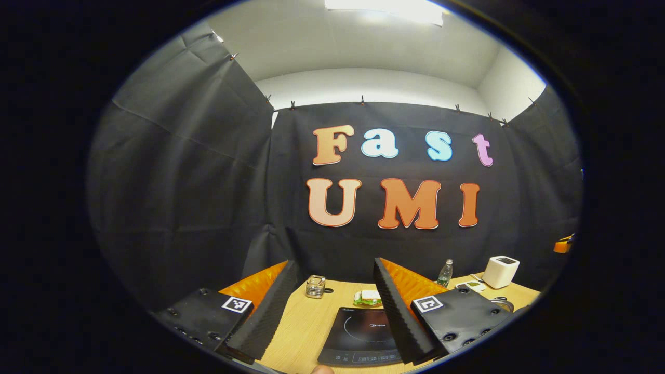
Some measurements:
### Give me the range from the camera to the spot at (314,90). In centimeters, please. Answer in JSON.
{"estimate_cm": 134.8}

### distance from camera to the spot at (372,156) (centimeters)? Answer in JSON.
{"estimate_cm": 90.9}

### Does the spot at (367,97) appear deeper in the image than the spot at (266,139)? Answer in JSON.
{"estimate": true}

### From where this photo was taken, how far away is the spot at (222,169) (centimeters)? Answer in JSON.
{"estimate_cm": 58.7}

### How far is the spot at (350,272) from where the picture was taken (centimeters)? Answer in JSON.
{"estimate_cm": 80.9}

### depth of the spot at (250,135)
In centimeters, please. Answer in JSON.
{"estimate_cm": 75.6}

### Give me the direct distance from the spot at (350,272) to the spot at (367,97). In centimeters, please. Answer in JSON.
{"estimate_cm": 138.0}

